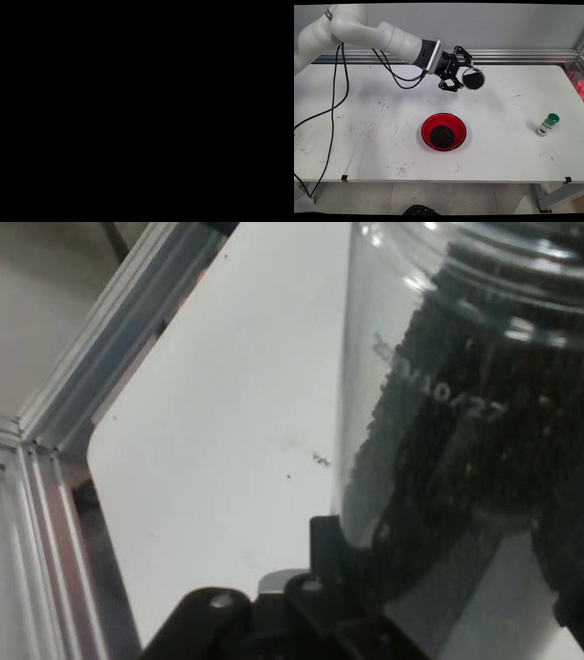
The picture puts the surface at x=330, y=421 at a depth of 53.1 cm.
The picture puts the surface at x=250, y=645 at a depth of 13.1 cm.
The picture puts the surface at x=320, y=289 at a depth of 58.2 cm.
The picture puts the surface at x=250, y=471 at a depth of 57.9 cm.
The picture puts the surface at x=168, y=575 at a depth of 61.4 cm.
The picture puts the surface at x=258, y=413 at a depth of 59.4 cm.
